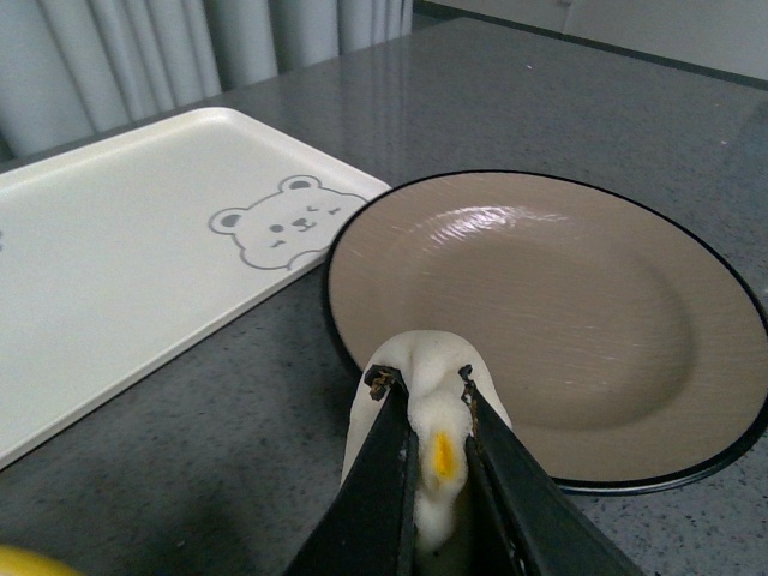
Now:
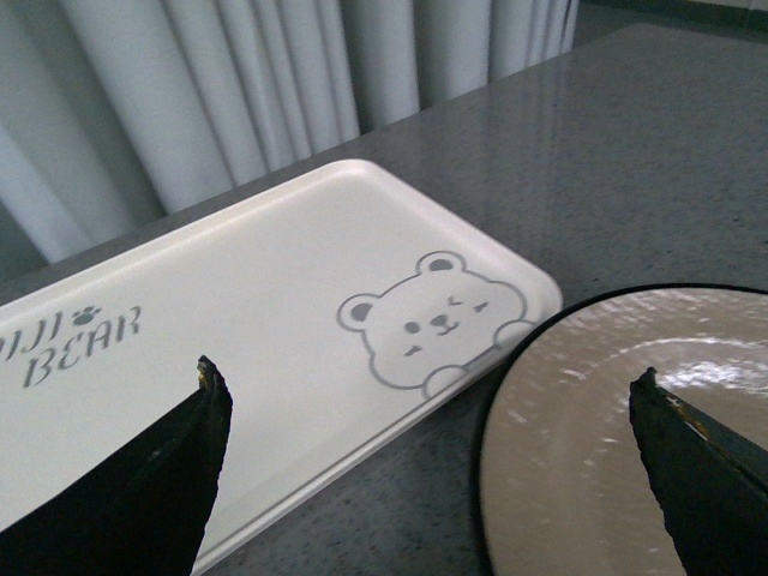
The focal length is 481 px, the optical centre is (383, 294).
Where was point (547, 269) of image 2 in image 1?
[388, 185]
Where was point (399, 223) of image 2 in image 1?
[261, 157]
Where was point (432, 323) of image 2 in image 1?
[293, 224]
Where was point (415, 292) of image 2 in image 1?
[278, 204]
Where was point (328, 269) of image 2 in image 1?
[197, 193]
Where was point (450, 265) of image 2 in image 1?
[308, 184]
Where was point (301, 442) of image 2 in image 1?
[181, 313]
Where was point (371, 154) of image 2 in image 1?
[233, 106]
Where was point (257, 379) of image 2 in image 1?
[135, 275]
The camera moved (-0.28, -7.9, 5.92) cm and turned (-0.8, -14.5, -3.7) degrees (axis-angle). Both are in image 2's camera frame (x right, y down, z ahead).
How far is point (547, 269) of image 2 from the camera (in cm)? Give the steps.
In image 1: (388, 185)
Lens distortion: small
Corrected for the turn = (388, 185) rotated by (0.8, 14.5, 3.7) degrees = (521, 178)
Parallax in y = 178 - 269 = -91 px
Pixels from centre = 178 - 294 = -116 px
Depth = (focal length * move down - pixels from centre * move ahead) / parallax = (481 * (-7.9) - (-116) * 5.92) / (-91) = (-3799.9 - (-686.72)) / (-91) = -3113.18 / (-91) = 34.2 cm
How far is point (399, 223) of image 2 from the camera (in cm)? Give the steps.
In image 1: (261, 157)
Lens distortion: small
Corrected for the turn = (261, 157) rotated by (0.8, 14.5, 3.7) degrees = (394, 150)
Parallax in y = 150 - 223 = -73 px
Pixels from centre = 150 - 294 = -144 px
Depth = (focal length * move down - pixels from centre * move ahead) / parallax = (481 * (-7.9) - (-144) * 5.92) / (-73) = (-3799.9 - (-852.48)) / (-73) = -2947.42 / (-73) = 40.4 cm
